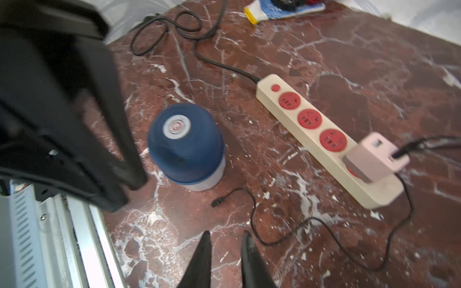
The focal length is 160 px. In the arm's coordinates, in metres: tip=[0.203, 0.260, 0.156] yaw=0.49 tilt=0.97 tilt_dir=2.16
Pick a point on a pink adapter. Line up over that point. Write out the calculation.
Pink adapter: pixel (368, 159)
Spot straight below the gripper: (240, 240)
Gap right in the image ≈ 0.150 m
Gap up in the image ≈ 0.074 m
Image right, in the arm's axes = (cos(yaw), sin(yaw)) = (cos(0.49), sin(0.49)) = (0.882, 0.471)
Image up, in the arm's axes = (-sin(yaw), cos(yaw)) = (-0.471, 0.882)
Move = gap right × image right + gap up × image up = 0.150 × (0.882, 0.471) + 0.074 × (-0.471, 0.882) = (0.097, 0.136) m
Goal = tip + move = (0.203, 0.260) + (0.097, 0.136) = (0.300, 0.396) m
Length of the move = √(0.097² + 0.136²) = 0.167 m
Already lined up (within 0.02 m)? 0.167 ≥ 0.02, so no
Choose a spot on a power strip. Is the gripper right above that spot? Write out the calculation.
Power strip: pixel (317, 133)
Spot straight below the gripper: (240, 240)
Gap right in the image ≈ 0.125 m
Gap up in the image ≈ 0.134 m
Image right, in the arm's axes = (cos(yaw), sin(yaw)) = (cos(0.49), sin(0.49)) = (0.882, 0.471)
Image up, in the arm's axes = (-sin(yaw), cos(yaw)) = (-0.471, 0.882)
Move = gap right × image right + gap up × image up = 0.125 × (0.882, 0.471) + 0.134 × (-0.471, 0.882) = (0.047, 0.177) m
Goal = tip + move = (0.203, 0.260) + (0.047, 0.177) = (0.250, 0.437) m
Length of the move = √(0.047² + 0.177²) = 0.183 m
Lined up (within 0.02 m)? 0.183 ≥ 0.02, so no
